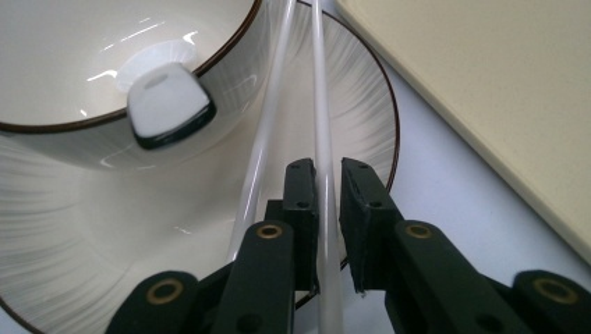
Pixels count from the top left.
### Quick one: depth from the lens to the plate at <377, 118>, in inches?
5.3 in.

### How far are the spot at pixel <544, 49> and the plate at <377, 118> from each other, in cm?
11.8 cm.

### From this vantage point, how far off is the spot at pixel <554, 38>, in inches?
6.7 in.

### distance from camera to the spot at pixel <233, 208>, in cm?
13.4 cm.

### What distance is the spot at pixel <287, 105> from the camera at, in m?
0.160 m.

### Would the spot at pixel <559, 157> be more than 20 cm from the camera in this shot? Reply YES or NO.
NO.

